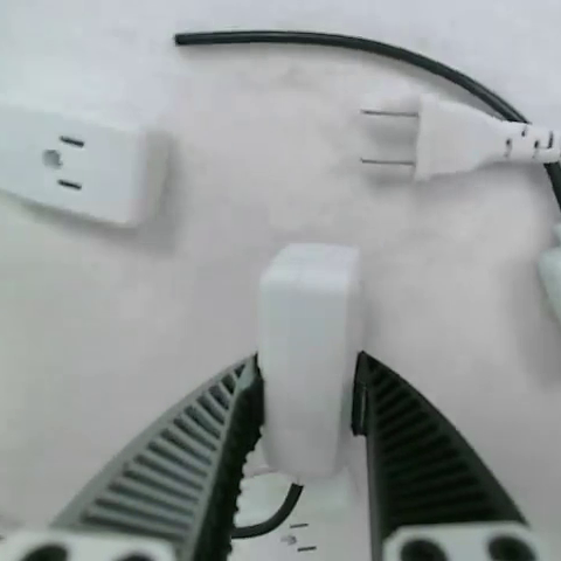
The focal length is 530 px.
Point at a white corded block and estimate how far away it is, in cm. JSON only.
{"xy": [310, 341], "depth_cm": 11.9}
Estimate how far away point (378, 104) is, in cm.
13.1
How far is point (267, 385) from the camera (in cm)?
12.3
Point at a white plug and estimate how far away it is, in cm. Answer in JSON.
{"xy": [91, 168], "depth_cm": 13.9}
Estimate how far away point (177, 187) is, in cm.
14.1
